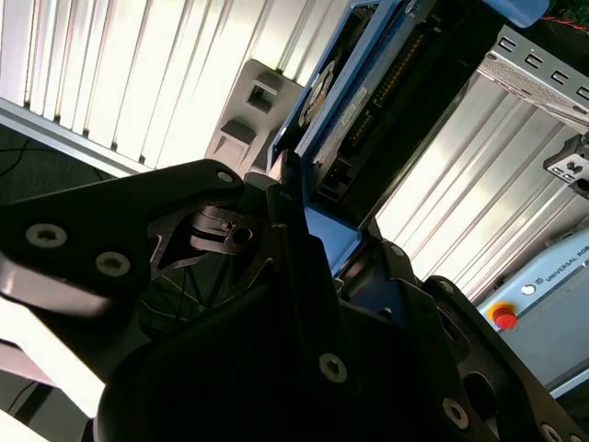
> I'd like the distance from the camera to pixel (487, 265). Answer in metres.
0.524 metres.
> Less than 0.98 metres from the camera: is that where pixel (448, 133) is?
Yep.
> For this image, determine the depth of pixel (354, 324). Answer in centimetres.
8.6 centimetres.
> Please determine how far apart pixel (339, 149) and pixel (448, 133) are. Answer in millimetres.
360 millimetres.
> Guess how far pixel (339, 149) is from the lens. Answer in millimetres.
131 millimetres.
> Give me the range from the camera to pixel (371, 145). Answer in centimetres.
12.8 centimetres.
